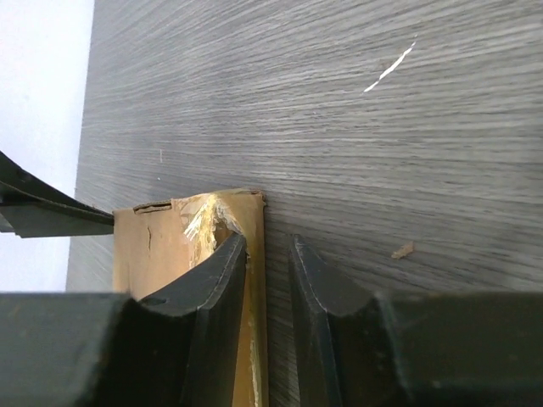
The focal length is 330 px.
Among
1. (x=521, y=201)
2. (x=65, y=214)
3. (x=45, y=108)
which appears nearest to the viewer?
(x=521, y=201)

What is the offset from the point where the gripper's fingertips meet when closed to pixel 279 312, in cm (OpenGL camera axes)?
(0.6, -3.3, -0.7)

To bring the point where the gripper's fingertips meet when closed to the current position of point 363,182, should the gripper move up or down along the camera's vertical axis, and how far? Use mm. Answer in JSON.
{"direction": "up", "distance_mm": 26}

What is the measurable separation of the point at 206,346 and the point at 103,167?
33.9 centimetres

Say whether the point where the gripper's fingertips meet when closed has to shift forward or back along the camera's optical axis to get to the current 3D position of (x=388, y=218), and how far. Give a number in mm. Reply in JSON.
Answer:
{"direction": "back", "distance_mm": 30}

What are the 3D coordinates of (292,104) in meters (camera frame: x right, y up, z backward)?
(0.009, 0.047, -0.157)

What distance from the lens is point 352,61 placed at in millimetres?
134

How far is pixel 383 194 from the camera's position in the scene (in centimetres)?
12.1

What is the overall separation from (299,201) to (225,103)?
0.277ft

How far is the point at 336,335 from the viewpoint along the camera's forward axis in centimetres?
4.7

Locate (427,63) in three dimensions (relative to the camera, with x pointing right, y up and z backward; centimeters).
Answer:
(5.3, 4.8, -11.2)

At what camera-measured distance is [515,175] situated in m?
0.093

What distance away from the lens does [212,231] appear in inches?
5.61

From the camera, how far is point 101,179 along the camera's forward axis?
14.09 inches

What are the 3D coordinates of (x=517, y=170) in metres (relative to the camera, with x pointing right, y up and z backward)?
(0.069, 0.009, -0.093)

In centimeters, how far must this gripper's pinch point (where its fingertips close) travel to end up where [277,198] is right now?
2.3

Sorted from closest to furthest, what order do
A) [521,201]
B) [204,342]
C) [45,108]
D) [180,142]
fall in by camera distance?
[204,342] < [521,201] < [180,142] < [45,108]

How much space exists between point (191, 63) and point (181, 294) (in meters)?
0.194

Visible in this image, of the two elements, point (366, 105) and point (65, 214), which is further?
point (65, 214)

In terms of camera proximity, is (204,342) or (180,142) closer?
(204,342)

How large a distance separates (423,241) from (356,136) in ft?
0.155

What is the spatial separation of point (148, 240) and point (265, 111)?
101 mm

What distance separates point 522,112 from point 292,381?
13.4 cm

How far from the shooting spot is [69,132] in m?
0.478

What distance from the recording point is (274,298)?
0.521 ft

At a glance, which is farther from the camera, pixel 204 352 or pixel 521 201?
pixel 521 201

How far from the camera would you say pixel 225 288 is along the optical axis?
0.289ft
